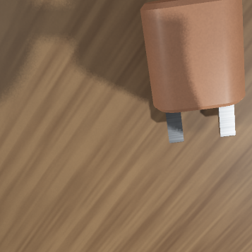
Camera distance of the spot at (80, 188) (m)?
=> 0.178 meters.
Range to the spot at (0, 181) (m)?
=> 0.180 meters.
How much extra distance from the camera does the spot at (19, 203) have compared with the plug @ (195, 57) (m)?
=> 0.057 meters.
